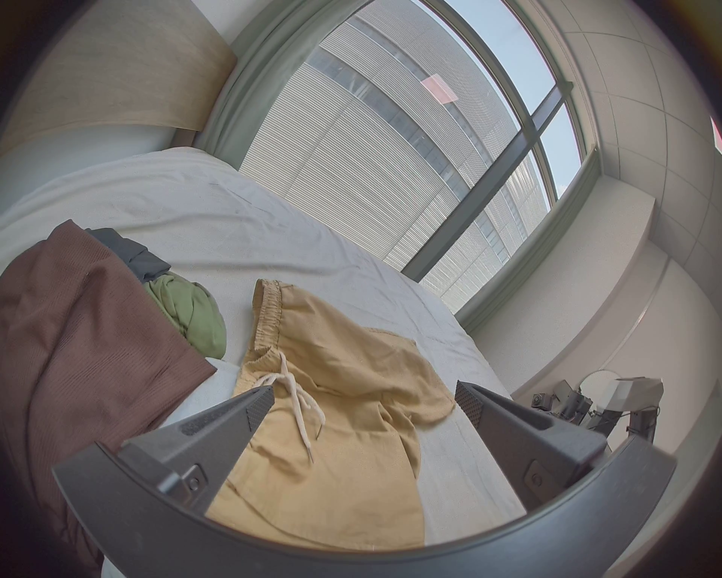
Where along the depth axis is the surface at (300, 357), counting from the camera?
About 237 millimetres
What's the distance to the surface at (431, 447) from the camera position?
About 289 millimetres
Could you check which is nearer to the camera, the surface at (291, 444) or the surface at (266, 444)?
The surface at (266, 444)
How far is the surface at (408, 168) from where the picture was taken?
About 1091 millimetres
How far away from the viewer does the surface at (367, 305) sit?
About 574 millimetres
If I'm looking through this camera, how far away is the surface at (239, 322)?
About 254 millimetres
